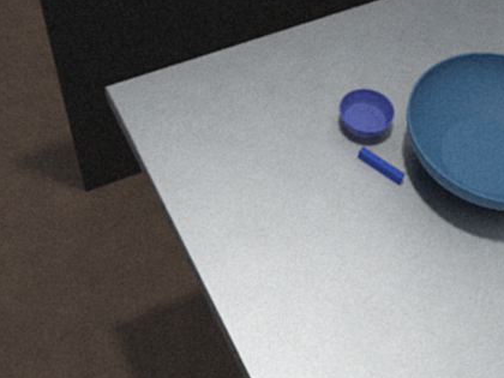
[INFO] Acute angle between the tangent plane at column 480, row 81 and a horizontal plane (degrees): 49
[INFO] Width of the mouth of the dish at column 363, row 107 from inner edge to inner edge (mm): 70
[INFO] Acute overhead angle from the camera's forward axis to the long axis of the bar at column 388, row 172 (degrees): 53
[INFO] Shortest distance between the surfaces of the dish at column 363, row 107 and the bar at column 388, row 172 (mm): 17
